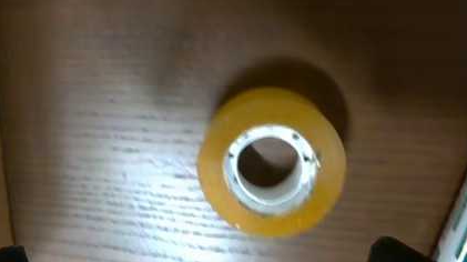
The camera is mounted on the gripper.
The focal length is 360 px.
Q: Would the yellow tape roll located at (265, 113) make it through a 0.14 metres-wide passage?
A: yep
